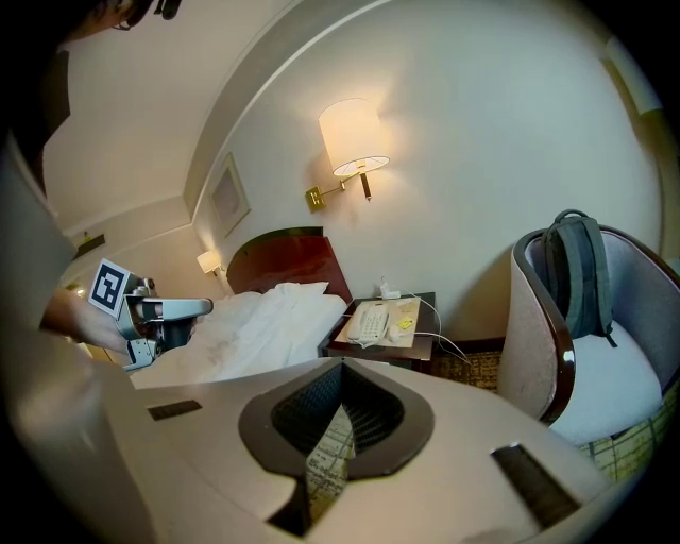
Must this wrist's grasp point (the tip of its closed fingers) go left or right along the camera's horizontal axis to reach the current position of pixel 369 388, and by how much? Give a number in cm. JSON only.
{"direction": "right", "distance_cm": 2.3}

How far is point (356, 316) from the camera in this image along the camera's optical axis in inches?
28.74

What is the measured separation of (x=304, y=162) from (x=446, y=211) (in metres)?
0.830

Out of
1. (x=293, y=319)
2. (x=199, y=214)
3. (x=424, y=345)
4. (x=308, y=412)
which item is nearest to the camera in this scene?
(x=308, y=412)

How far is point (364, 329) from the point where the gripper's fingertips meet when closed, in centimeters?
60.2

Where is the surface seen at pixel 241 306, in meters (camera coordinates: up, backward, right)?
(-0.264, -1.236, -0.844)

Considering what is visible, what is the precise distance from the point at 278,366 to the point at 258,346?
13.3 centimetres

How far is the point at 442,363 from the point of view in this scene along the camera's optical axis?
0.860 meters

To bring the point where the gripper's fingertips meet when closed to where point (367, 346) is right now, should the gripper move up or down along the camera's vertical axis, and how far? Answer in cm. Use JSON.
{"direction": "down", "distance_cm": 24.0}

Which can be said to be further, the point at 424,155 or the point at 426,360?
the point at 424,155

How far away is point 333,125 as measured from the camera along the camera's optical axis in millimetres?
485

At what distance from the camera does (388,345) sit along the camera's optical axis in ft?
1.913

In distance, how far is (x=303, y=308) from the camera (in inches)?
36.21

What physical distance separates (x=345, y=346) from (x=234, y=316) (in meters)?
0.973

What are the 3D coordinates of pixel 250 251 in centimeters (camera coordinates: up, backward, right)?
(24.8, -149.3, -91.4)

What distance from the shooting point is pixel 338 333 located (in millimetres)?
787

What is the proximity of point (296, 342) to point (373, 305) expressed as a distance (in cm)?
41.5

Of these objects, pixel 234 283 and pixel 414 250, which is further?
pixel 234 283

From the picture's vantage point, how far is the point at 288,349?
2.183 feet

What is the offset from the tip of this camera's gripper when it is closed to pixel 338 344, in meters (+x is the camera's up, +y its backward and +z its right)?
(-0.266, -0.599, -0.002)

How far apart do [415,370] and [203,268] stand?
2.760 m

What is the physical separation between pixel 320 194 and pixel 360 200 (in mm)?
250

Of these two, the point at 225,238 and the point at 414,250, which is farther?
the point at 225,238

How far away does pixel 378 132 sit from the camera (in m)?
0.482

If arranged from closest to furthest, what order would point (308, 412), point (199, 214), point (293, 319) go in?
1. point (308, 412)
2. point (293, 319)
3. point (199, 214)

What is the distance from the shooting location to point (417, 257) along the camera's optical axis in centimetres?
78.1

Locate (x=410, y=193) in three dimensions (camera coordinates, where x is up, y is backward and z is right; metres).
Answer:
(0.383, -0.668, 0.329)
